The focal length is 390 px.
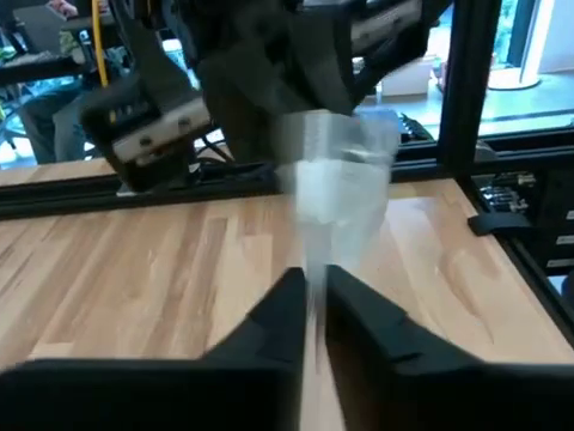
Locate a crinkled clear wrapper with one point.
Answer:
(342,192)

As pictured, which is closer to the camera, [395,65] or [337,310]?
[337,310]

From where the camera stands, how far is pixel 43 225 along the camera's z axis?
52.0cm

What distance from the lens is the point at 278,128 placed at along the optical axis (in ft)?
0.580

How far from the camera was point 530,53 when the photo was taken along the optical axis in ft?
9.077

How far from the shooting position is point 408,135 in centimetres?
56.9

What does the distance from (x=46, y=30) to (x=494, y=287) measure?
210.8 centimetres

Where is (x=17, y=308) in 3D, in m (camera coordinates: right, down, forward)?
(-0.284, 0.098, 0.389)

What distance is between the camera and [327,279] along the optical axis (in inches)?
3.78

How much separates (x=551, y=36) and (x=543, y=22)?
0.418 feet

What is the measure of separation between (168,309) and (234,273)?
0.249ft

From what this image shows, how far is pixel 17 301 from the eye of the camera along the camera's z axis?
39.8cm

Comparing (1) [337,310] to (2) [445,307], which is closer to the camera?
(1) [337,310]

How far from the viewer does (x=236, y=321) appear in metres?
0.349

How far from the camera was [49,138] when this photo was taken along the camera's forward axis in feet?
6.889

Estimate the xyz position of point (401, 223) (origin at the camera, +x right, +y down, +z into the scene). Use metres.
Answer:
(0.127, 0.009, 0.439)

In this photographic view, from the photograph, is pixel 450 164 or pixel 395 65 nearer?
pixel 395 65

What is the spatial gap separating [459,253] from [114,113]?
338mm
